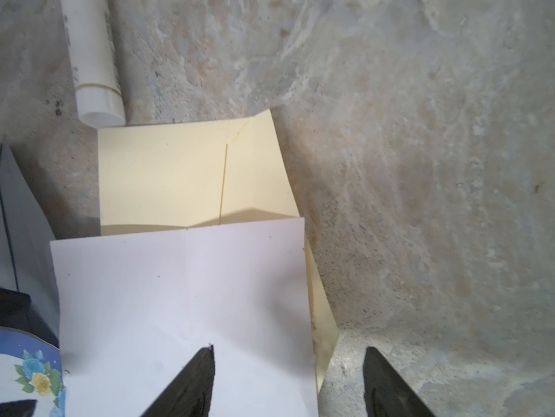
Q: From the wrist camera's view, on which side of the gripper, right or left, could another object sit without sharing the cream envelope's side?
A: Right
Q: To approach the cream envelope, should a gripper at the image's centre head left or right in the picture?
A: Left
